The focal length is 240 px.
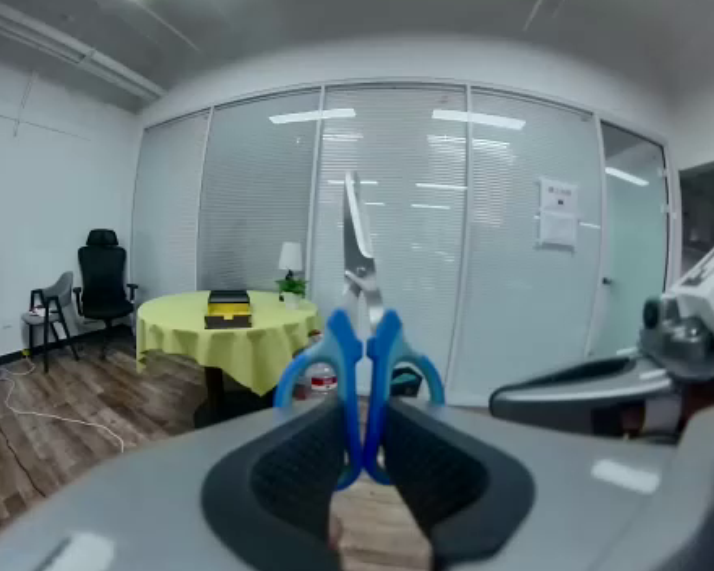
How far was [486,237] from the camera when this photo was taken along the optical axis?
1.545m

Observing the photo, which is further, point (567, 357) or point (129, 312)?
point (129, 312)

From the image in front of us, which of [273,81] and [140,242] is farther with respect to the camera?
[140,242]

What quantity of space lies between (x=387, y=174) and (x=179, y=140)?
2083 mm

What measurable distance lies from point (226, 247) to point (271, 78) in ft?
4.979

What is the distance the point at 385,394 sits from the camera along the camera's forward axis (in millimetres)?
103

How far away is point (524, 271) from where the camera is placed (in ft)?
4.989

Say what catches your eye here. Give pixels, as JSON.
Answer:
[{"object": "scissors", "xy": [361, 349]}]

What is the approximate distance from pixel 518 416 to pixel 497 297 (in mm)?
1705

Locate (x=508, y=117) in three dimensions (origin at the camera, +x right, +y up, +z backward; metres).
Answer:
(1.115, 1.219, -1.402)

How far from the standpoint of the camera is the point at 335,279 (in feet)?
5.782

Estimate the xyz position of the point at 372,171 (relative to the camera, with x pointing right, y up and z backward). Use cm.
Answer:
(11.0, 80.9, -162.6)

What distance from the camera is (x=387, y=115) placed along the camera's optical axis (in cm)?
155.7

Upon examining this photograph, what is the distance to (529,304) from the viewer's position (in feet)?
5.046

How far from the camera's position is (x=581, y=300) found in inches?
57.44

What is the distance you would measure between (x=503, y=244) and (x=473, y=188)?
0.435 meters

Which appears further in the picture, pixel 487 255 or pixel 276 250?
pixel 276 250

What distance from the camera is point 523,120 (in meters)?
1.384
